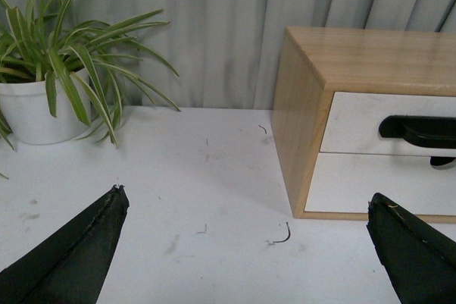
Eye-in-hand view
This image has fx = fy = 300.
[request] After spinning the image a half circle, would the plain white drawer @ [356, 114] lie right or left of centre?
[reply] Left
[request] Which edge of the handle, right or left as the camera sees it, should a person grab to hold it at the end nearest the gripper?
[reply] Left
